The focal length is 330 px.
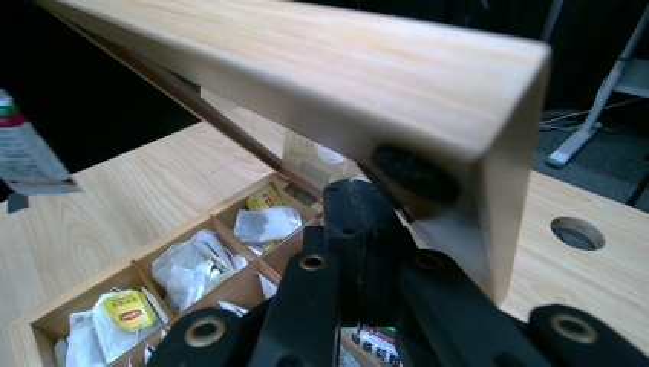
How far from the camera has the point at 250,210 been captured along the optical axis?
0.315 m

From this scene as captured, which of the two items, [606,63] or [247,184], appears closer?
[247,184]

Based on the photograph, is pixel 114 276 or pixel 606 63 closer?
pixel 114 276

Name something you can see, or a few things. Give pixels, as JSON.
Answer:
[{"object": "raised lid", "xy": [322, 69]}]

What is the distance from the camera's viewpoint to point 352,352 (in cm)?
20.6

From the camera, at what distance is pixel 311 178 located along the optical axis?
304 millimetres

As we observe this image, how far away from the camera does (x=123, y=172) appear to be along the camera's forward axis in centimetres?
48.1

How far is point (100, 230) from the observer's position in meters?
0.389

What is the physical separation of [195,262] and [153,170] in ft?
0.874

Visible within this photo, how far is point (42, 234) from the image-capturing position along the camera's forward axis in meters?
0.387

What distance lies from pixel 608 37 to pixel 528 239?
2.157 metres

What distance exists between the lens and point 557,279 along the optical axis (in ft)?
1.027

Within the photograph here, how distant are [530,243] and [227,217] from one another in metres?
0.310

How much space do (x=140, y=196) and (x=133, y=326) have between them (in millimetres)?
248

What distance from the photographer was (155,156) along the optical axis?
1.662 feet

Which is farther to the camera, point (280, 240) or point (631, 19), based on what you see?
point (631, 19)

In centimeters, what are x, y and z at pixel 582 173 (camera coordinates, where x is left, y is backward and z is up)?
(-123.8, -158.1, 4.6)

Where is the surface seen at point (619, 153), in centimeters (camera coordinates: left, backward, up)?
(-150.8, -168.7, 15.1)
